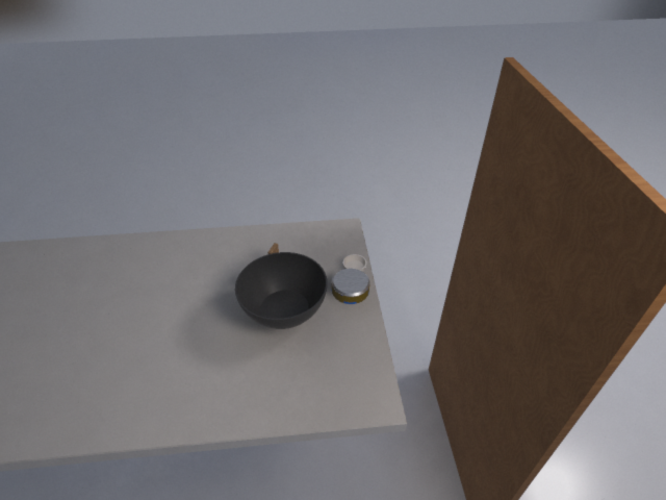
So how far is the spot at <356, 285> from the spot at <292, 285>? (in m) Roughly 0.145m.
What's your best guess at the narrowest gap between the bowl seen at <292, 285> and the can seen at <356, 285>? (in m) Roughly 0.031m.
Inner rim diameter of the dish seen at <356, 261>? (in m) Roughly 0.050m.
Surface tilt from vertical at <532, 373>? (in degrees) Roughly 0°.
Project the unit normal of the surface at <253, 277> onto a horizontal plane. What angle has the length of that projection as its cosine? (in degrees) Roughly 23°.
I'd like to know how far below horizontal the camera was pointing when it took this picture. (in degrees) Roughly 43°.
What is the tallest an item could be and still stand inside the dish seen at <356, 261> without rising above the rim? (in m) Roughly 0.015m.
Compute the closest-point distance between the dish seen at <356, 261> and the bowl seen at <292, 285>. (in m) Roughly 0.092m.
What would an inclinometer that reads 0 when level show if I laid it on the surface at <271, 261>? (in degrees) Roughly 75°.
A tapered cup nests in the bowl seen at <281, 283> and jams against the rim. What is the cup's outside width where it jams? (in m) Roughly 0.183m.
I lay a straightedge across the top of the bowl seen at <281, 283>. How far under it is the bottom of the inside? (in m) Roughly 0.078m.
